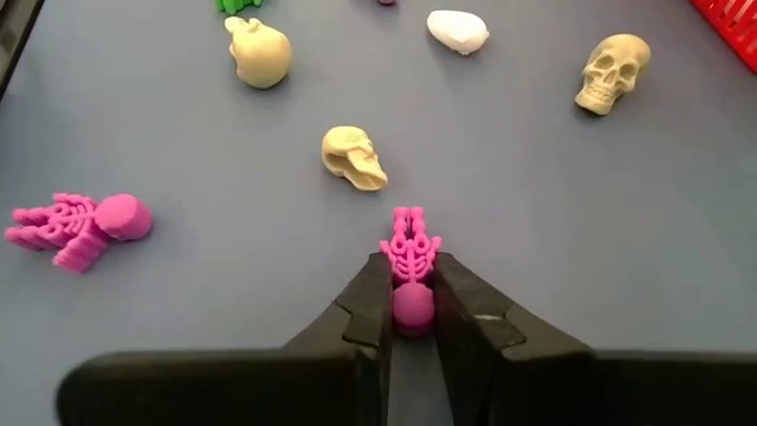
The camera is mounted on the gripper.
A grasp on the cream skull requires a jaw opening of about 1.6 centimetres.
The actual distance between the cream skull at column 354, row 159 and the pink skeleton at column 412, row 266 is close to 3.7 centimetres.
